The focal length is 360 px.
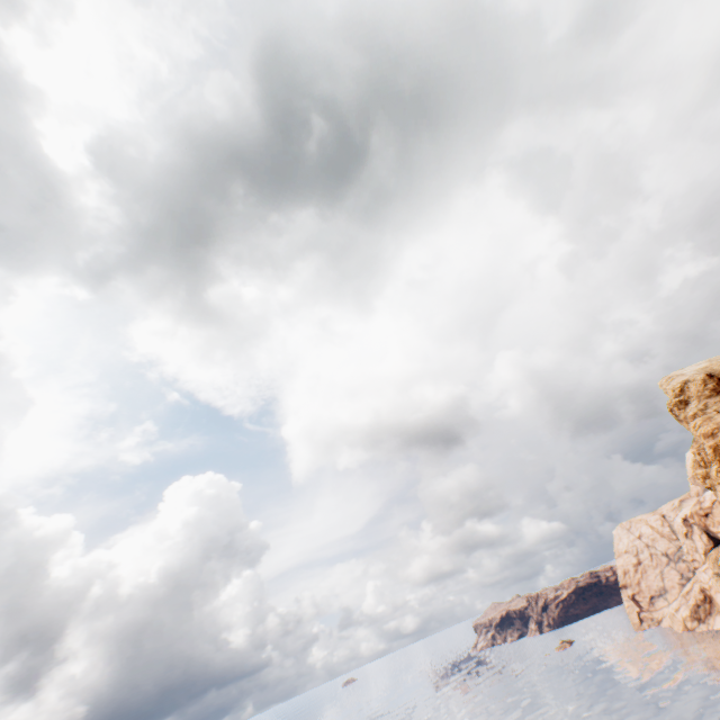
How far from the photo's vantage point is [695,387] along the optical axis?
5388 centimetres

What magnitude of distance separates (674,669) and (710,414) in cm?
6967

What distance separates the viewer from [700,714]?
59312 mm

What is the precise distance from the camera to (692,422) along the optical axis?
5094 centimetres

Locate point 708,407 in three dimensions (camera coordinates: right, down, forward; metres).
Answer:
(49.96, 6.86, 51.66)

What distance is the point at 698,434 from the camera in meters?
49.6

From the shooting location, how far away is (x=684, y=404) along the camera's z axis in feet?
181

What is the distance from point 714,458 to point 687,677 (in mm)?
63833

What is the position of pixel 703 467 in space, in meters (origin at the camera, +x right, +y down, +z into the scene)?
(46.54, 14.55, 48.75)

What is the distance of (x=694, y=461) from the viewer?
167 feet

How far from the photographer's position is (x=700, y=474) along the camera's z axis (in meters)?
49.4

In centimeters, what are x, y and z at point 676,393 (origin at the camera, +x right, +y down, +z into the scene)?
(4934, 517, 5609)

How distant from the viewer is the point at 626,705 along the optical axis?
237 feet

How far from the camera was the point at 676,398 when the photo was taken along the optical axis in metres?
56.0
